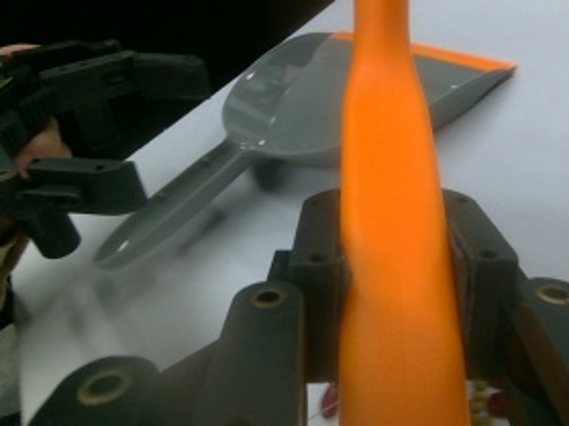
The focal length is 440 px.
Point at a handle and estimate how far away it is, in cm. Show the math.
Pixel: (192, 190)
Edges: (103, 266), (240, 147)
Apparent size = √((240 - 103)² + (266 - 147)²) = 181 px
Real size ≈ 10.0 cm
Depth = focal length · real size / apparent size = 440 · 10.0 / 181 = 24.3 cm
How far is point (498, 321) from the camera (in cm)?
7.5
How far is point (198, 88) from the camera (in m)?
0.246
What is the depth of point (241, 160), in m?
0.263
